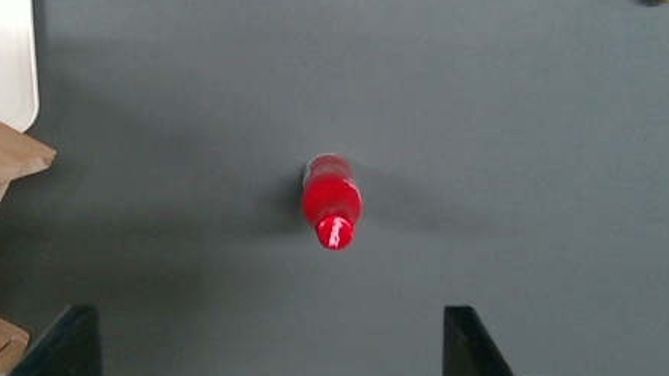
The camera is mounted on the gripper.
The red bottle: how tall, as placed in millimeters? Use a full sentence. As it sits, the red bottle is 189 millimetres tall.
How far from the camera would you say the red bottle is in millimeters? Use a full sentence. The camera's distance to the red bottle comes out to 475 millimetres.
